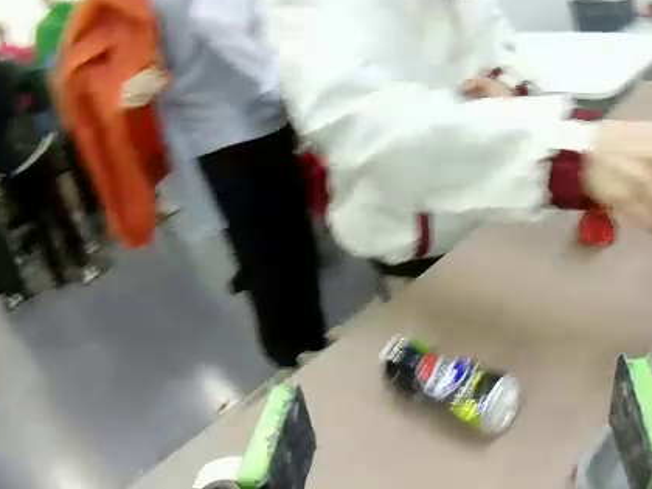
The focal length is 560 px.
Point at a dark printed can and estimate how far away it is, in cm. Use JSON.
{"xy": [480, 395], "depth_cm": 45.1}
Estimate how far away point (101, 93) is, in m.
1.107
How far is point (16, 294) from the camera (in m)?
2.834
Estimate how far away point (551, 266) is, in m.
0.660
